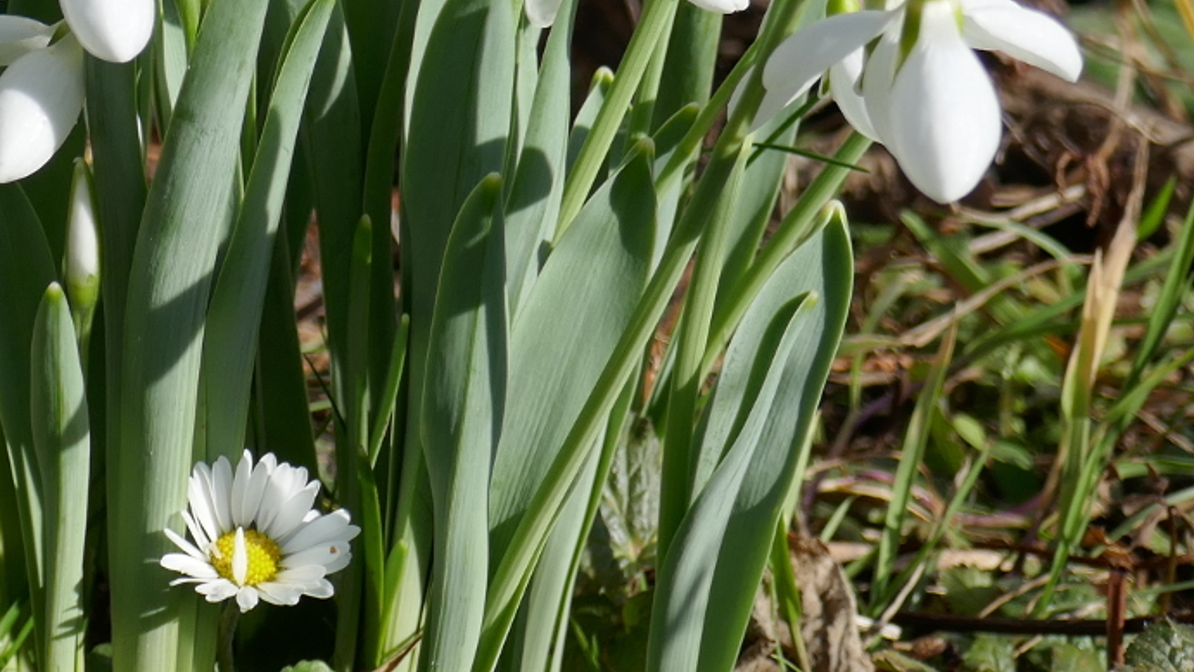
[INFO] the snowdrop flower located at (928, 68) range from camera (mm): 299
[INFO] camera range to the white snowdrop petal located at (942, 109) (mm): 296
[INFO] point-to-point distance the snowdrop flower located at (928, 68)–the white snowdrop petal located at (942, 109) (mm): 6
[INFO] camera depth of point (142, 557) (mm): 394
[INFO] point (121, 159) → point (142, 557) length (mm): 69
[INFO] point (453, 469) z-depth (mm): 378
